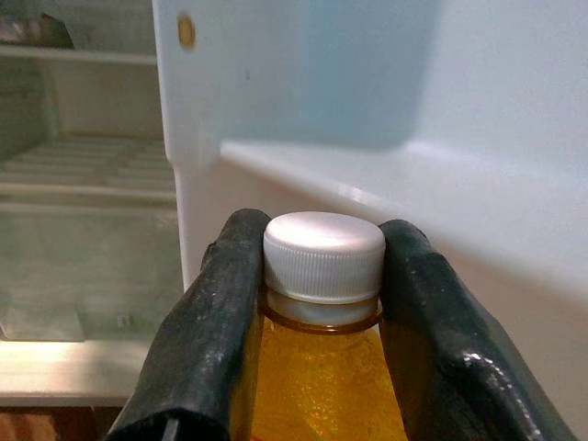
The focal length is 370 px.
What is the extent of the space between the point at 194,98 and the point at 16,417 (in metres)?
0.623

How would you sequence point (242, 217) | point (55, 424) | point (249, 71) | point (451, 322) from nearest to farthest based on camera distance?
point (451, 322) < point (242, 217) < point (249, 71) < point (55, 424)

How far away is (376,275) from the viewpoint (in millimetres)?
81

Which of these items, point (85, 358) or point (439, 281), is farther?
point (85, 358)

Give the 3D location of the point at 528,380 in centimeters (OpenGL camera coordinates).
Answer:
(3.7, -2.5, -5.8)

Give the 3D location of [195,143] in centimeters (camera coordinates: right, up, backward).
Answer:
(-5.3, 4.1, -19.9)

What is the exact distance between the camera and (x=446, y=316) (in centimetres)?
6.2

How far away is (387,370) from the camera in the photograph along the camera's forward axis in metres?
0.086

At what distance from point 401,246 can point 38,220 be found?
1.745 feet

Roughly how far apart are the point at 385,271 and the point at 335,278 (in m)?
0.014

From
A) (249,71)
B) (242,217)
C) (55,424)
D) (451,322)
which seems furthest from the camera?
(55,424)

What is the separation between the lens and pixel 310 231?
0.081m

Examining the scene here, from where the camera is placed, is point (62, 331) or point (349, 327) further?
point (62, 331)

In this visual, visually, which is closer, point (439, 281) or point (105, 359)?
point (439, 281)

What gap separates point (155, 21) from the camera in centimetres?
17.4

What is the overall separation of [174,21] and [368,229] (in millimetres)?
152

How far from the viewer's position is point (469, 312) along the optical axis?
0.062 meters

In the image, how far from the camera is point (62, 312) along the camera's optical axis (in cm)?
56.2

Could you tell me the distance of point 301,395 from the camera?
8.8 centimetres

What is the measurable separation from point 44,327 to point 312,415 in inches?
25.07

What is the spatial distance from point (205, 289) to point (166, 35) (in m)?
0.157

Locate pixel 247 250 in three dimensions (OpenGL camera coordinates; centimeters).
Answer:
(-1.0, -0.7, -7.8)

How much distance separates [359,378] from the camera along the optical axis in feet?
0.283
